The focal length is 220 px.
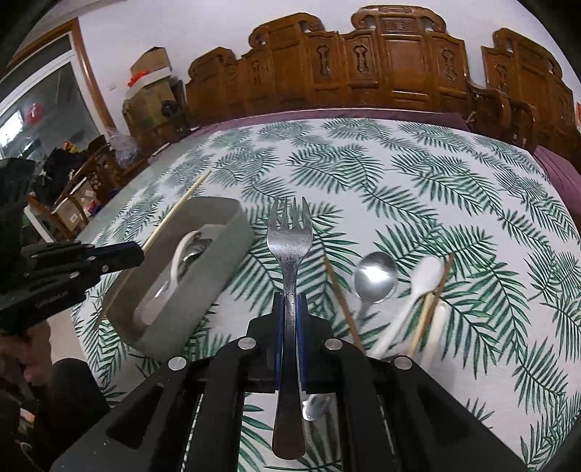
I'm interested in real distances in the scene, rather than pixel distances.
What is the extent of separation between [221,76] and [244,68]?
239 millimetres

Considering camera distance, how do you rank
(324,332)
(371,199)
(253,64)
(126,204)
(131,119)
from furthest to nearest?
1. (131,119)
2. (253,64)
3. (126,204)
4. (371,199)
5. (324,332)

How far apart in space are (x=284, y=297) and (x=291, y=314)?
0.01 m

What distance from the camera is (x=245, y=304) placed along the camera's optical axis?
0.738ft

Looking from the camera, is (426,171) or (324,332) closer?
(324,332)

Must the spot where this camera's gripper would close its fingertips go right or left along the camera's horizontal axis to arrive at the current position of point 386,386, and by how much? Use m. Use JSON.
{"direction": "right", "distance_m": 0.033}

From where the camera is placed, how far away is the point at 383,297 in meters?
0.19

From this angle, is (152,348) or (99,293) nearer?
(152,348)

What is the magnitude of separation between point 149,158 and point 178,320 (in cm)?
176.1

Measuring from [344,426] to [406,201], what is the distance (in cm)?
29.1

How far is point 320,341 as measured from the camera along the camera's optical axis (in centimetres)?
8.4

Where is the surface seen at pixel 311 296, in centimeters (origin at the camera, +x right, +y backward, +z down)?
(2.2, -21.4, 5.1)

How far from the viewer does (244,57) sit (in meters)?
1.13

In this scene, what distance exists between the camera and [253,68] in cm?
116.0

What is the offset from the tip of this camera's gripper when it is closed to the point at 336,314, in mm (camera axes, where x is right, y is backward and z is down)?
(42, -64, 27)

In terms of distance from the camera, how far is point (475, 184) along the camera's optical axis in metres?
0.26

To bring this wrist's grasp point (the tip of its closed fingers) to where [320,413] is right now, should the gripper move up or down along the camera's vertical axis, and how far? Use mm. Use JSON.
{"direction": "down", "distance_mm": 94}

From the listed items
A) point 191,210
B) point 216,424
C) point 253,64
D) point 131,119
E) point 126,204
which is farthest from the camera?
point 131,119

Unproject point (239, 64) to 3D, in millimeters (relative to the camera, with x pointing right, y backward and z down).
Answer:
(-356, -1177, -1283)

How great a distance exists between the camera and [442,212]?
0.24m

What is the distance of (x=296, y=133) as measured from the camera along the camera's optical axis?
545 millimetres

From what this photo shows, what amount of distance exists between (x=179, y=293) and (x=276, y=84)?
4.758ft

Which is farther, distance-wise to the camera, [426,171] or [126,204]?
[126,204]

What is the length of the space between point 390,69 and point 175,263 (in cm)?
127.7

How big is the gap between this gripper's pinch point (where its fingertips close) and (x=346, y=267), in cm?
11.4

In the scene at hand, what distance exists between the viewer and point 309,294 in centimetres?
21.6

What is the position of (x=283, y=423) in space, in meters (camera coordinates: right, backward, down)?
(-0.002, -0.055, 0.058)
